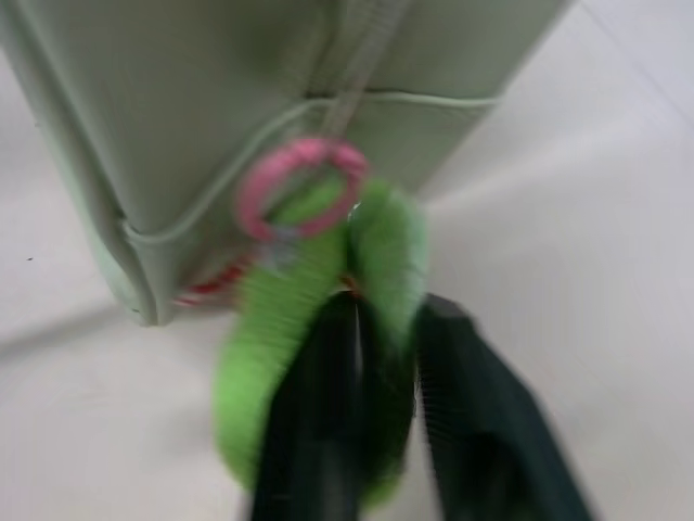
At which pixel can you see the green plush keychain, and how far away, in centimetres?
<266, 345>, 8.7 cm
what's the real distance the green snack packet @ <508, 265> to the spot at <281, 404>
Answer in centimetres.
no green snack packet in view
